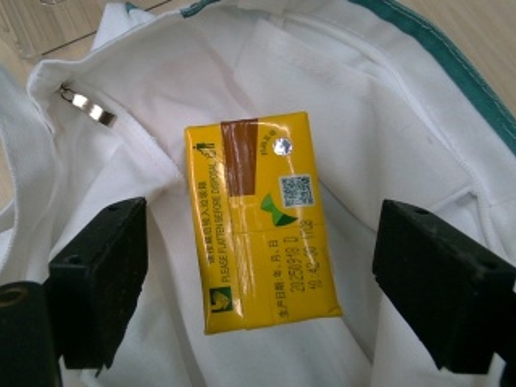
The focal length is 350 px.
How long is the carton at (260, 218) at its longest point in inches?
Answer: 2.4
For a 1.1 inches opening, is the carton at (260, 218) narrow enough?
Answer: no
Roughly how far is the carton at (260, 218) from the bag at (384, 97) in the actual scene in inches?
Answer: 4.6
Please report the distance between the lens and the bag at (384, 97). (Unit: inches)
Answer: 7.0
